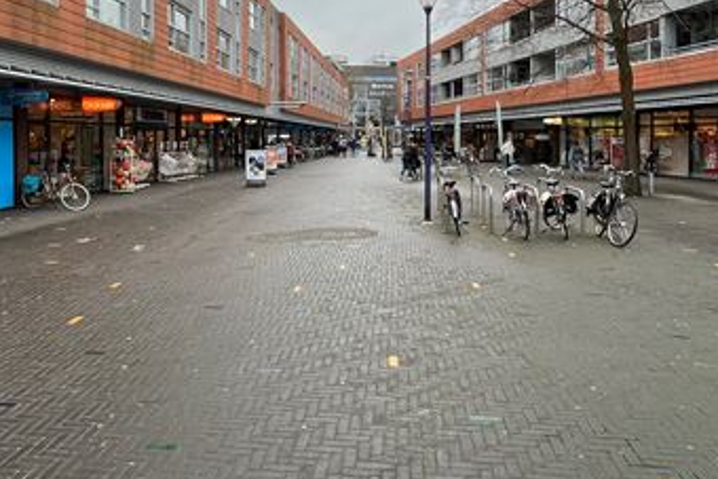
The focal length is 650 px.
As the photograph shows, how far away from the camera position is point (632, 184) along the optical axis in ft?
68.7

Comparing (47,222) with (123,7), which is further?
(123,7)

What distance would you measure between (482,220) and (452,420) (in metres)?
11.4

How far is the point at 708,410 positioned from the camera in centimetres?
492

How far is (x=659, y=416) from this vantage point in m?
4.79

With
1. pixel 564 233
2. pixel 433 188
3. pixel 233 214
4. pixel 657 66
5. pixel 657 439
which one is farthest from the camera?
pixel 657 66

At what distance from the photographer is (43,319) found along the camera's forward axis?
6753mm

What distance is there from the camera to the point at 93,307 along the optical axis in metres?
7.29

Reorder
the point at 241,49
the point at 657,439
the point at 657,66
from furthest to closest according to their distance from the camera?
1. the point at 241,49
2. the point at 657,66
3. the point at 657,439

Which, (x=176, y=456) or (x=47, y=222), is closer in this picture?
(x=176, y=456)

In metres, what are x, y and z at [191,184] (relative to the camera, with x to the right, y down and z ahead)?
(-7.43, -2.52, 27.97)

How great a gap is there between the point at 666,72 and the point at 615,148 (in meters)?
7.38

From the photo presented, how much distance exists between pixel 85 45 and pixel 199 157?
54.4ft

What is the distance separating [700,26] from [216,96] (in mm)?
22790

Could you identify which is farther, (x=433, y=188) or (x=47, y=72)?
(x=433, y=188)

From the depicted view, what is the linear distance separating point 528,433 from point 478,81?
57781 mm

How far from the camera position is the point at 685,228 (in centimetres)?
1425

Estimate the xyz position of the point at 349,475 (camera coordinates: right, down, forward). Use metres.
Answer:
(-0.08, 1.27, 3.85)

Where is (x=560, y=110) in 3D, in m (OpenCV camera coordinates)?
(11.90, -7.96, 39.47)

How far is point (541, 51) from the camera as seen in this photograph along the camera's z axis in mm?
44365

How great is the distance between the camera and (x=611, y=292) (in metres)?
8.42

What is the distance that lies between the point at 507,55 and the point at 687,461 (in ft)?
161

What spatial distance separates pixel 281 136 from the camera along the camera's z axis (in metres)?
69.1
